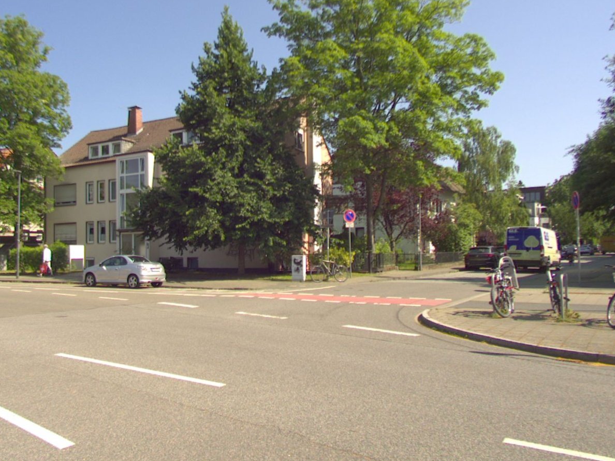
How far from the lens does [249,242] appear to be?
23487 millimetres

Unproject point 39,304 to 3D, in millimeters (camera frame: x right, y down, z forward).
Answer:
(-7657, 2067, 13868)

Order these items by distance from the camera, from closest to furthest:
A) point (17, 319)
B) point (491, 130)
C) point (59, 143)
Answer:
point (17, 319), point (59, 143), point (491, 130)

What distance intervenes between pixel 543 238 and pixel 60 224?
3155 cm

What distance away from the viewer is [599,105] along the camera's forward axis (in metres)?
23.8

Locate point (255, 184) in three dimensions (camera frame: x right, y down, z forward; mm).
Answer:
(-2407, -2025, 23620)

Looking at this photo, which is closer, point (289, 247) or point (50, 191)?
point (289, 247)

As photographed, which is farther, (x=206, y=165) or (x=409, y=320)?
(x=206, y=165)

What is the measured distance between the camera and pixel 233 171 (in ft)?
82.0

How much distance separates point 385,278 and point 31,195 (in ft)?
79.6

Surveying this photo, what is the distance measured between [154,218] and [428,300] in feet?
50.9

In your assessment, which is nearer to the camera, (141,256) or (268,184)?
(268,184)

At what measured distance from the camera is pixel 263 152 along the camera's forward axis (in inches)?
976

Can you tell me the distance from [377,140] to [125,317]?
14.8 meters

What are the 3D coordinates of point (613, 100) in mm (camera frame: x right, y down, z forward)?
(12670, -5329, 23762)

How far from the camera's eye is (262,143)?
28.0 m

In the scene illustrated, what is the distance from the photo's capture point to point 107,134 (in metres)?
40.8

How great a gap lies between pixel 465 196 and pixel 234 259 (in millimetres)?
31597

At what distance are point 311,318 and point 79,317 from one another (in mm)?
5112

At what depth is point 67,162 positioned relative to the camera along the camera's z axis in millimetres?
37611

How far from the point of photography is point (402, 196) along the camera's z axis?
35590mm

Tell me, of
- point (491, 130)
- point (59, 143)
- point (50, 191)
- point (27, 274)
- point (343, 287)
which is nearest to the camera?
point (343, 287)

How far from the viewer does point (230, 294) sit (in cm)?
1837
